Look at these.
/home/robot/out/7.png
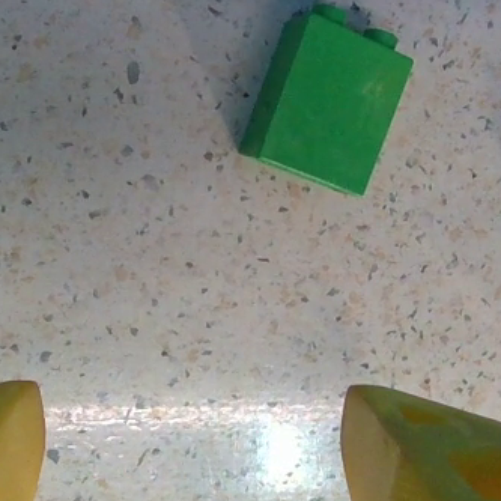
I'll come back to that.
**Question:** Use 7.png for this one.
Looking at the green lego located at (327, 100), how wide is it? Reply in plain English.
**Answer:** That'd be about 3.4cm.

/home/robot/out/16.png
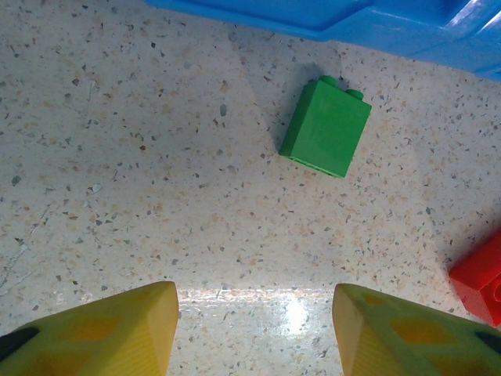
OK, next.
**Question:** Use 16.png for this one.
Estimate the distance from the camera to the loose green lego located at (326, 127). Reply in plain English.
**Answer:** Around 14.3cm.

